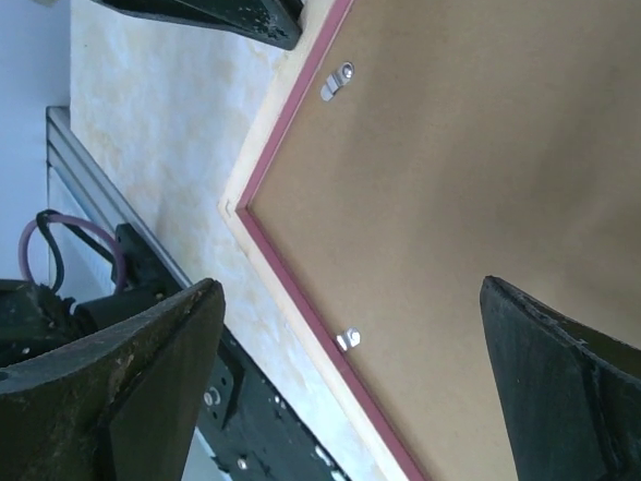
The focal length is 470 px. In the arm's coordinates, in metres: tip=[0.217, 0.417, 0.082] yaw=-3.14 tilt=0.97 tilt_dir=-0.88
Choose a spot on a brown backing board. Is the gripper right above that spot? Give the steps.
Brown backing board: pixel (565, 143)
Spot straight below the gripper: (458, 253)
Gap right in the image ≈ 0.041 m
Gap up in the image ≈ 0.046 m
Image right, in the arm's axes = (cos(yaw), sin(yaw)) = (cos(-3.14), sin(-3.14)) = (-1.000, -0.002)
Image up, in the arm's axes = (-sin(yaw), cos(yaw)) = (0.002, -1.000)
Move = gap right × image right + gap up × image up = 0.041 × (-1.000, -0.002) + 0.046 × (0.002, -1.000) = (-0.041, -0.046) m
Target = tip + move = (0.217, 0.417) + (-0.041, -0.046) = (0.176, 0.371) m
Length of the move = √((-0.041)² + (-0.046)²) = 0.062 m
Lined up (within 0.02 m)? 0.062 ≥ 0.02, so no
